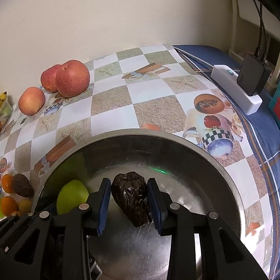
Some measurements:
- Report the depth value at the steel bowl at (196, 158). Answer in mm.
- It's about 121 mm away.
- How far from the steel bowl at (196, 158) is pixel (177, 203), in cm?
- roughly 5.6 cm
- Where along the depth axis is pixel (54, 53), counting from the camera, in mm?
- Looks like 266 mm.
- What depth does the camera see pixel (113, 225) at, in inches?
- It's about 4.7 in away.
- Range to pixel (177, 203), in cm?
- About 8.1 cm.
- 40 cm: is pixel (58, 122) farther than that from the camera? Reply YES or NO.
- NO.
